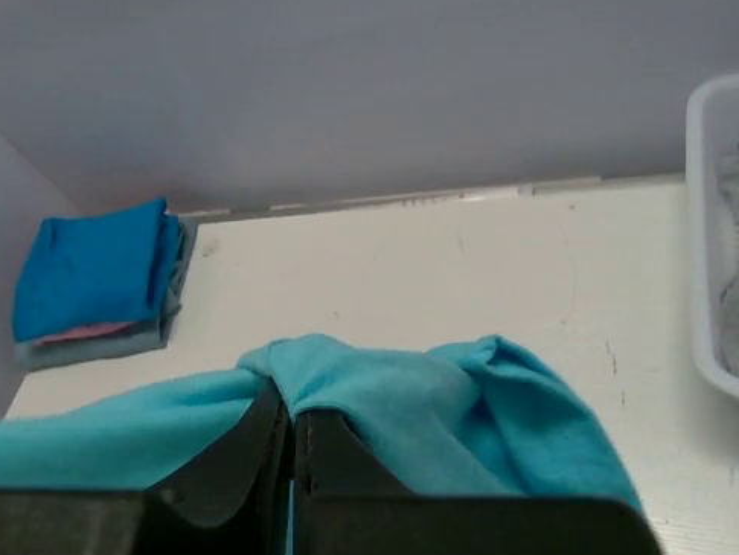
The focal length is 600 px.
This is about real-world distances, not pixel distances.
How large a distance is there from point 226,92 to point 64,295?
362mm

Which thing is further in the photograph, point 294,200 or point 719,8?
point 294,200

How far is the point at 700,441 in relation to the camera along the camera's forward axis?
0.526 m

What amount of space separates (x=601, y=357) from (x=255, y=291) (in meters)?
0.444

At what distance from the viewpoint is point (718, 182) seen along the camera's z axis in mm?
651

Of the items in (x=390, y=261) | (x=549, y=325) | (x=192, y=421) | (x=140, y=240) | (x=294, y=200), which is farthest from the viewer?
(x=294, y=200)

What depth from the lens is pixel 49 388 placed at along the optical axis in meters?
0.840

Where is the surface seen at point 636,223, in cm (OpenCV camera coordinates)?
(29.1, -5.8, 67.9)

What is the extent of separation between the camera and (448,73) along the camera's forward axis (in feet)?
2.225

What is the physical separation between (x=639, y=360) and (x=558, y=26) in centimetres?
33.4

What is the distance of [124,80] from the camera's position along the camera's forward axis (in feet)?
2.525

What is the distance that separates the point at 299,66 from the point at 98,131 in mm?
355

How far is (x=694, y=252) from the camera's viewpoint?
52.5cm

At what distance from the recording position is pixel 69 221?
0.893 m

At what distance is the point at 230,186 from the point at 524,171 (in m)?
0.429

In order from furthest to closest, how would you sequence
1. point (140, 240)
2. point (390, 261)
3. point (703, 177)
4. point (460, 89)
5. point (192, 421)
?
point (140, 240) > point (390, 261) > point (460, 89) > point (703, 177) > point (192, 421)

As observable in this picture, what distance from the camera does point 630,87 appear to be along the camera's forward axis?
65.3cm

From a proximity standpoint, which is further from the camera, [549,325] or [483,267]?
[483,267]

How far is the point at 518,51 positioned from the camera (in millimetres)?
642

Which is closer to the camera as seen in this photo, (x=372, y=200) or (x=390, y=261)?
(x=390, y=261)

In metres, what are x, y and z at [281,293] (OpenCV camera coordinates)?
(-0.119, 0.022, 0.794)

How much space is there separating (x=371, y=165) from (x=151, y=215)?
323mm

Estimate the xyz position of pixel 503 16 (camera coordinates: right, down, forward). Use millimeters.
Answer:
(130, -255, 612)
